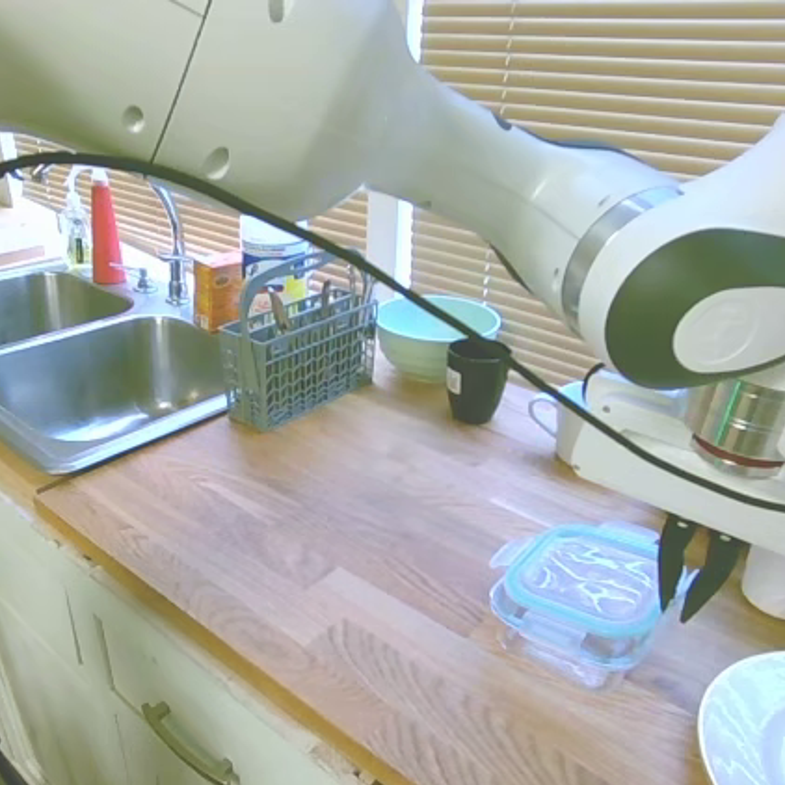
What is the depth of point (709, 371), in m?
0.351
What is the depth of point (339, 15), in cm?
24.3
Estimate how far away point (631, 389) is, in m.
0.486
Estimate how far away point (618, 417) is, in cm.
49.1
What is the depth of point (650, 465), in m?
0.492
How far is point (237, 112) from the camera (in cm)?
24.5
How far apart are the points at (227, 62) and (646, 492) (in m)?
0.399
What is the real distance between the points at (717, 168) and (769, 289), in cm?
6.9
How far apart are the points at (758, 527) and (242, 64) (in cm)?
41.5
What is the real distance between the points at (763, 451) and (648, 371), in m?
0.115
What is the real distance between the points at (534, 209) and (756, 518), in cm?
24.0
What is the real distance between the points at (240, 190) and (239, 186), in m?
0.002
